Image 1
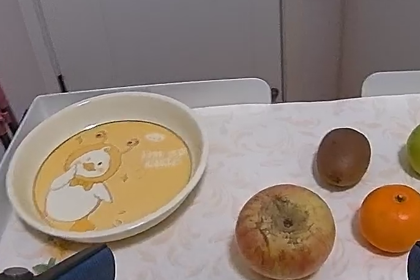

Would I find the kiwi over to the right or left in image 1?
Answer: Right.
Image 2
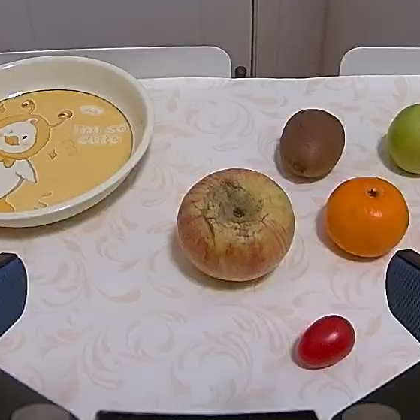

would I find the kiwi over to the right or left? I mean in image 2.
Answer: Right.
